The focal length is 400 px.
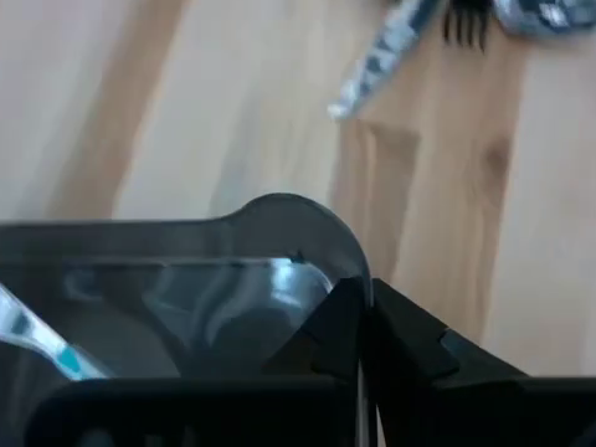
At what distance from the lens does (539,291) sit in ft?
0.569

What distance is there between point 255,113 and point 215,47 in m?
0.042

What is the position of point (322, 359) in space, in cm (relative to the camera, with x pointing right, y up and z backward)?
(0.4, -2.1, -6.3)

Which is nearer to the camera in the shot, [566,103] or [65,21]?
[566,103]

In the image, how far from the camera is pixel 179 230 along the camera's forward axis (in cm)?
18.8

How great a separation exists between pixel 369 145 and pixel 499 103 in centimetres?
6.9

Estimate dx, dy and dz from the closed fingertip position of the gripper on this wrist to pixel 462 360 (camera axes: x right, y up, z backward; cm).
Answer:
(0.8, -0.1, 4.7)

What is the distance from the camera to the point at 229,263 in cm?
18.3

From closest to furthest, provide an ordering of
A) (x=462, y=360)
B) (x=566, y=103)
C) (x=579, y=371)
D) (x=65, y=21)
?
(x=462, y=360) → (x=579, y=371) → (x=566, y=103) → (x=65, y=21)

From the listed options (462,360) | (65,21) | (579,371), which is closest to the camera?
(462,360)

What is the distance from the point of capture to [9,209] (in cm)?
19.6

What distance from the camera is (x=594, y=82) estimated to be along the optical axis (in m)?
0.191

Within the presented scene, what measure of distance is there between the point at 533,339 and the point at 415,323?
0.128 meters

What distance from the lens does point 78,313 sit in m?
0.183

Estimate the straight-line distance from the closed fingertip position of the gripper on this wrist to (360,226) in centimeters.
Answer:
7.9

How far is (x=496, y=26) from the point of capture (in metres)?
0.199

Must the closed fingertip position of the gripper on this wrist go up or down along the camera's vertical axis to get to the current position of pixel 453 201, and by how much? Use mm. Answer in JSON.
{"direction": "up", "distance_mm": 30}

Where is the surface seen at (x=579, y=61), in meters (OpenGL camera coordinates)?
(0.142, 0.082, -0.194)

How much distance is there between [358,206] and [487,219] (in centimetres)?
6.0

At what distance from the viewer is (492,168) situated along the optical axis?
0.610 ft

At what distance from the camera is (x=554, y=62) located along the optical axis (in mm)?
194

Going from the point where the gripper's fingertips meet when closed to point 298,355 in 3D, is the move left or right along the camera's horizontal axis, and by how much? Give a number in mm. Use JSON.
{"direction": "left", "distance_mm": 17}

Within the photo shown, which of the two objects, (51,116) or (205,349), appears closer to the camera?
(205,349)

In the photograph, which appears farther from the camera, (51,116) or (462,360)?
(51,116)

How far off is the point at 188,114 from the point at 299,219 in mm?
76

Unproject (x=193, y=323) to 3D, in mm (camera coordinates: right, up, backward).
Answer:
(-46, -44, -178)

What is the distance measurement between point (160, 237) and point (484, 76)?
175 mm
